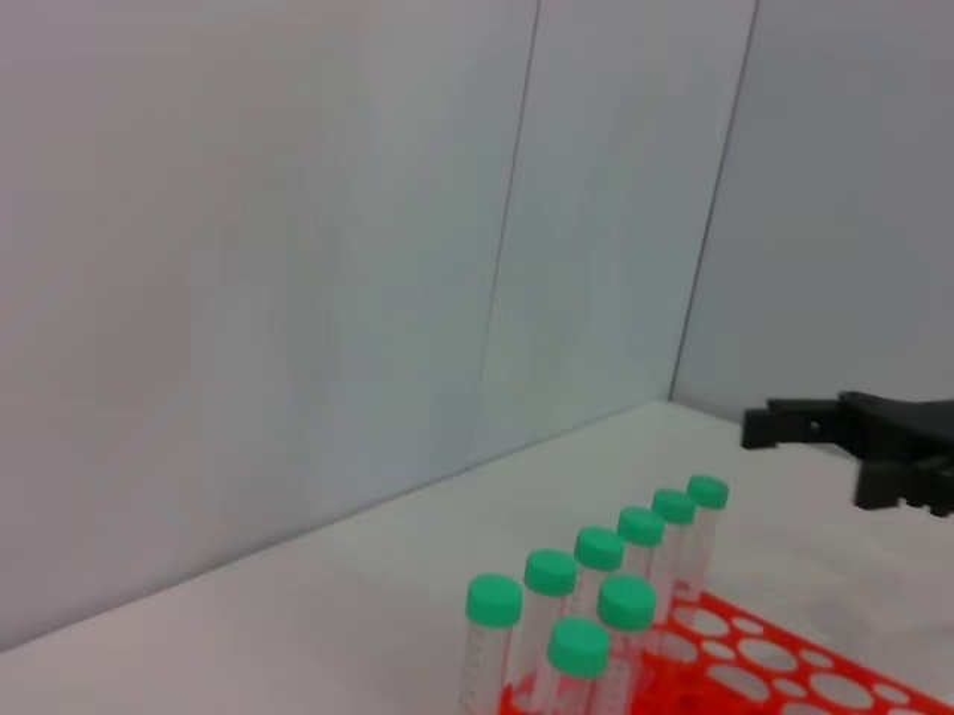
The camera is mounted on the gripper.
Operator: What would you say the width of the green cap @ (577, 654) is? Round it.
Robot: 2 centimeters or so.
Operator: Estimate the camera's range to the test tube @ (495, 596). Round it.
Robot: I'd say 32 centimeters.
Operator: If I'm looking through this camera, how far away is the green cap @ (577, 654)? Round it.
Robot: About 30 centimeters.
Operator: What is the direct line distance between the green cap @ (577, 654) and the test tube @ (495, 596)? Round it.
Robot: About 4 centimeters, straight-line.
